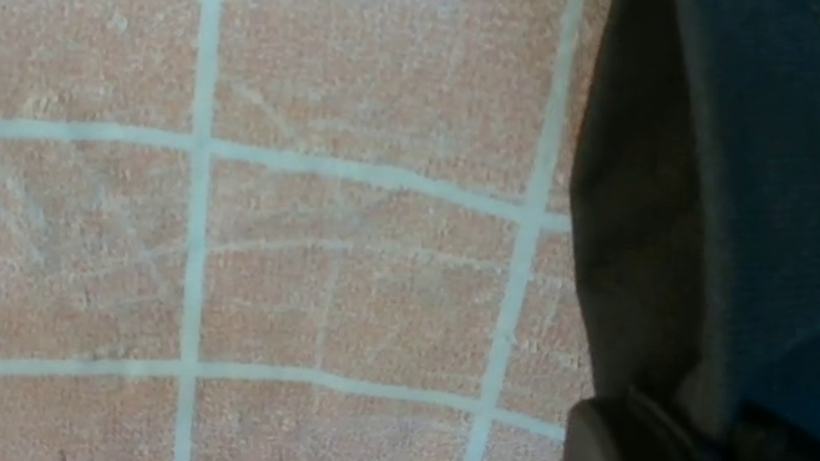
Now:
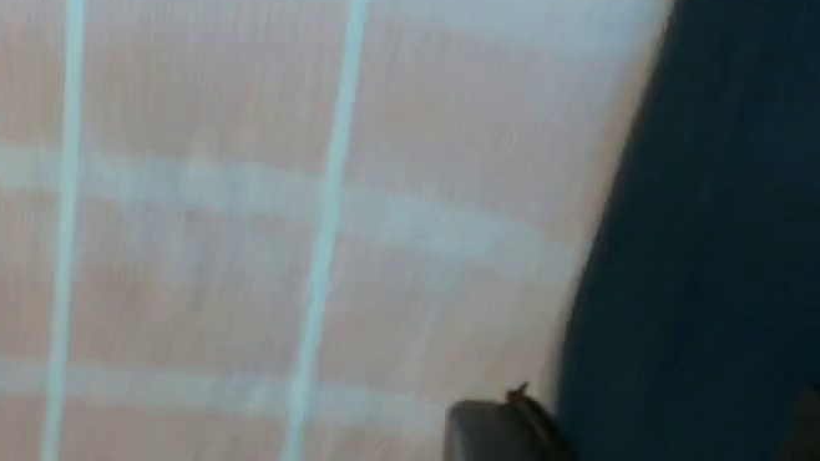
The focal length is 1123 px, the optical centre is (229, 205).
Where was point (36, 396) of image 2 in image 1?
out of view
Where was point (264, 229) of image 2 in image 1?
[125, 176]
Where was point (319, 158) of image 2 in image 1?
[187, 85]
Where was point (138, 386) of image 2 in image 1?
out of view
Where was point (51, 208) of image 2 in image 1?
out of view
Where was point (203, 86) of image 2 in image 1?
out of view
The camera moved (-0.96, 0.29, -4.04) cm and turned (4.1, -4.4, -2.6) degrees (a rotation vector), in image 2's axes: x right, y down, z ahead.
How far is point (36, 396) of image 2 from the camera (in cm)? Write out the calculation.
Match in image 1: out of view, so can't triangulate
Depth by eye ≈ 22.7 cm
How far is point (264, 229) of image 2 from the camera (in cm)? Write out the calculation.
Match in image 1: (125, 176)
Lens distortion: small
Without the rotation = (125, 176) rotated by (-4.1, 4.4, 2.6) degrees = (211, 254)
Disparity in x = 211 - 264 = -53 px
Pixels from centre = 211 - 229 = -18 px
Depth = (focal length × move right - pixels from centre × move ahead) / disparity = (1123 × (-0.96) - (-18) × (-4.04)) / (-53) = (-1078.08 - 72.72) / (-53) = -1150.8 / (-53) = 21.7 cm
